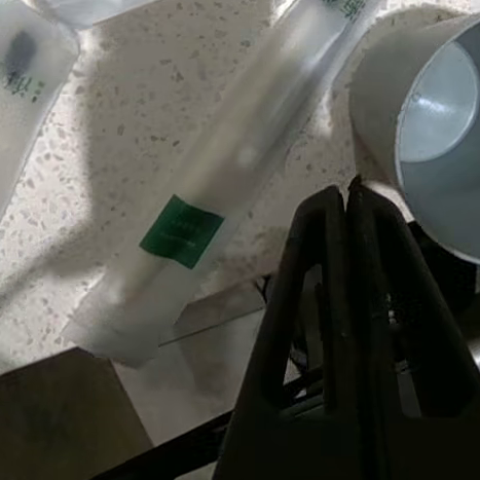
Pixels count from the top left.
Q: how far away is the green label seen at x=182, y=232 from the camera in this shot
(in millimeters) Number only.
A: 293
Q: Measure the width of the green label seen at x=182, y=232 from the image. (in millimeters) Number only.
A: 26
